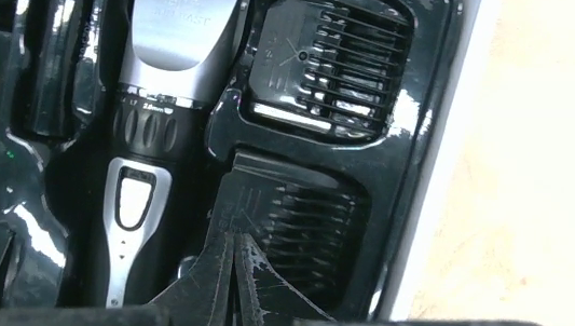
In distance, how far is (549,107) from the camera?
21.4 cm

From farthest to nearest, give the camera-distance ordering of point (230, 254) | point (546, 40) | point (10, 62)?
point (546, 40)
point (10, 62)
point (230, 254)

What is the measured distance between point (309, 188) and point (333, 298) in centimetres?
4.2

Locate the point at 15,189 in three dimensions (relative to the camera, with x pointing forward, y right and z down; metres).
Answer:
(0.163, -0.100, 0.010)

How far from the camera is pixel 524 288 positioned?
0.223m

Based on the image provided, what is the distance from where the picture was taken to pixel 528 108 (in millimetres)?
214

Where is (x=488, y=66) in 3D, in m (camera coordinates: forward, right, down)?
(0.212, 0.086, -0.042)

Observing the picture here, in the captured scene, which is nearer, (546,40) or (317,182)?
(317,182)

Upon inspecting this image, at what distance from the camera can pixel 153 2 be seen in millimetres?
166

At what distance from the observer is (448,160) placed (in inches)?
6.32

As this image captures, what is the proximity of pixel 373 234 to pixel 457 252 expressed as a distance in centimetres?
7.0

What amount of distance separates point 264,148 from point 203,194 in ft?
0.103

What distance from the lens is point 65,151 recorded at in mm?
166

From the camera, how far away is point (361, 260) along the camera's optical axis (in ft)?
0.565

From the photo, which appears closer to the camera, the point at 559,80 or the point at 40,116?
the point at 40,116

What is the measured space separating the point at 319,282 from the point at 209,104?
77 mm

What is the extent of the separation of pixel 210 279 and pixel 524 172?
6.70 inches

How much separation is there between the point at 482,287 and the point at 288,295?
0.533ft

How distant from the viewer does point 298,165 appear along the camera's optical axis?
170mm

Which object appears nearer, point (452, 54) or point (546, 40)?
point (452, 54)

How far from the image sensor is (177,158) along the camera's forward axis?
17.0 centimetres

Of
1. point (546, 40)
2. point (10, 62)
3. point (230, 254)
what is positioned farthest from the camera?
point (546, 40)

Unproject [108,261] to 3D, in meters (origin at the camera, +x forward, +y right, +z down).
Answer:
(0.168, -0.066, 0.037)
